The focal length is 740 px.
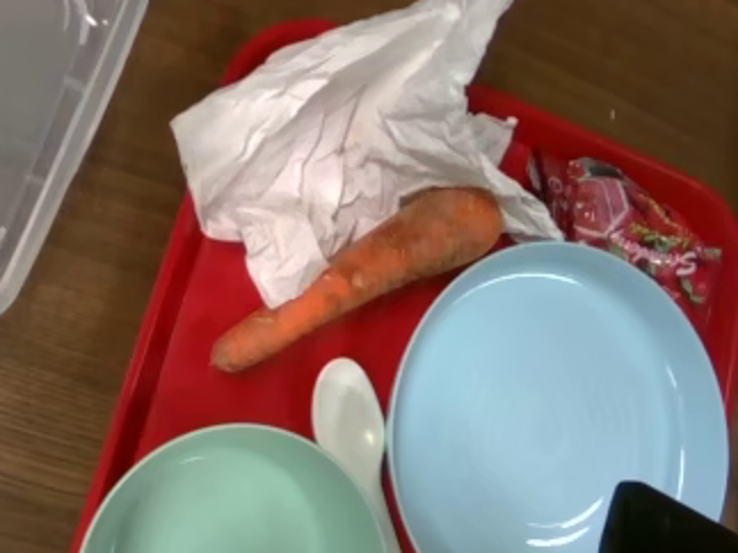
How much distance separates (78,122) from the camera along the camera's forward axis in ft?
1.003

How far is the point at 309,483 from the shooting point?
311 millimetres

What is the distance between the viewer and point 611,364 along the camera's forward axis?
1.320 ft

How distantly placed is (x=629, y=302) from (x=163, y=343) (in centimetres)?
23.8

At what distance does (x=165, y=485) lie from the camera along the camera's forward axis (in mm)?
299

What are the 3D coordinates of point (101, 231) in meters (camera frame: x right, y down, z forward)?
(-0.116, -0.019, 0.310)

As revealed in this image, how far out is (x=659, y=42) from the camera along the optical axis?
1.478 ft

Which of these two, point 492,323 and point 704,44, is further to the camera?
point 704,44

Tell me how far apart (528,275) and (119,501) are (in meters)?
0.220

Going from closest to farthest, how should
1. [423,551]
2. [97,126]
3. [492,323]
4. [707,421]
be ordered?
[97,126] → [423,551] → [492,323] → [707,421]

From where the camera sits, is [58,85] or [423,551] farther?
[423,551]

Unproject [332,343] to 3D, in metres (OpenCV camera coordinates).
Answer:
(-0.018, 0.031, 0.343)

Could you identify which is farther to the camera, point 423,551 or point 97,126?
point 423,551

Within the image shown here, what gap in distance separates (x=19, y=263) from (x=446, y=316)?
0.194 meters

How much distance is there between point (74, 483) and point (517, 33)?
31.8 centimetres

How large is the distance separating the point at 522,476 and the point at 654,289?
0.116m

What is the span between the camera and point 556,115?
0.414 metres

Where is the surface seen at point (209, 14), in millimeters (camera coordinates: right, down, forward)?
(-76, -125, 343)

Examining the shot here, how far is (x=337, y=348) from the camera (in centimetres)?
34.4

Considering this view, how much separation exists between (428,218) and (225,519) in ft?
0.513

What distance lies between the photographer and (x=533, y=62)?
1.357 ft

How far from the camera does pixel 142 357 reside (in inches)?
11.63

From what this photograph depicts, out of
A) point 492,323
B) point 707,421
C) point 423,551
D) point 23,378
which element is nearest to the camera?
point 23,378
